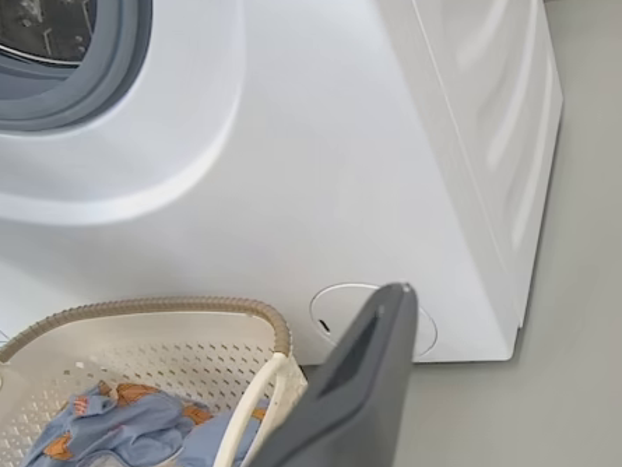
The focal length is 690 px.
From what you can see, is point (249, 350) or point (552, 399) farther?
point (249, 350)

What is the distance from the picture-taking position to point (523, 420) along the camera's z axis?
0.52 metres

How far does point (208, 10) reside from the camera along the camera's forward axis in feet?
1.41

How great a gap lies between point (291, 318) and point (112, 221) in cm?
15.2

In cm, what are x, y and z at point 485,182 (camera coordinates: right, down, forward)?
(13.0, -3.8, 51.4)

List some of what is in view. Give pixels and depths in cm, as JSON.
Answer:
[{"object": "basket", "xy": [144, 306], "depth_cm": 63.0}, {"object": "clothes", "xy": [111, 435], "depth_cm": 57.6}, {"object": "washing machine", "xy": [309, 39], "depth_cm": 39.9}]

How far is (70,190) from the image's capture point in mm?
598

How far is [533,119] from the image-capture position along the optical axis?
652mm

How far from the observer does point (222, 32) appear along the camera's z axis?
1.420 feet

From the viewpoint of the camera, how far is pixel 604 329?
543 millimetres

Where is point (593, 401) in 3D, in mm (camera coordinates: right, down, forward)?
(212, 133, 500)

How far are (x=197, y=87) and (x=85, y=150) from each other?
12.7cm

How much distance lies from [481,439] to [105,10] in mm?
392

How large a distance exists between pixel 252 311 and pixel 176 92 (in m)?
0.17

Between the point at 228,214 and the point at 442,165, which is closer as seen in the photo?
the point at 442,165

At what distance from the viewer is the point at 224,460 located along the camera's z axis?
0.45m

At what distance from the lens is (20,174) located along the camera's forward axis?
1.989ft

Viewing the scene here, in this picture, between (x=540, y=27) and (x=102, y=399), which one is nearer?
(x=102, y=399)
